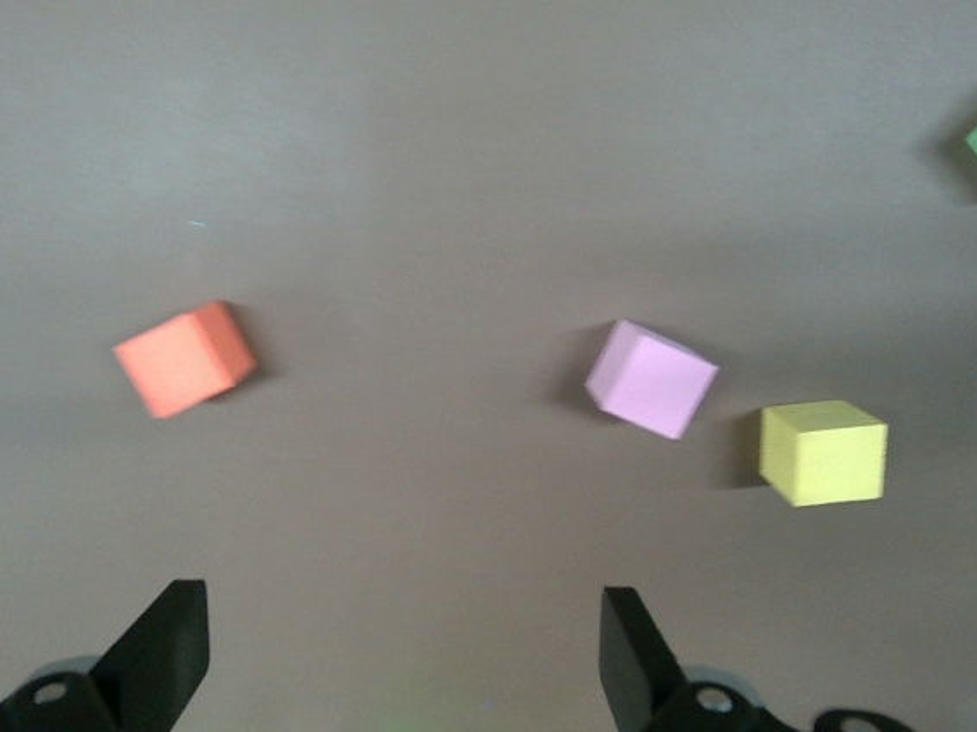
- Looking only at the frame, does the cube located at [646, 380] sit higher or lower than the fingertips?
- Higher
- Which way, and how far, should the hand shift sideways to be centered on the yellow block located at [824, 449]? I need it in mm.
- Right: 286 millimetres
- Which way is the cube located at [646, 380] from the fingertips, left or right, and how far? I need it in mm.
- Right: 151 millimetres
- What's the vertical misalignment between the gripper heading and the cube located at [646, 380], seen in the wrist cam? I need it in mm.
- Up: 25 millimetres
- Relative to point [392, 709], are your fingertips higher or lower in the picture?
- Higher
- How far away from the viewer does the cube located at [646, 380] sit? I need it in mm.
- Roughly 474 millimetres
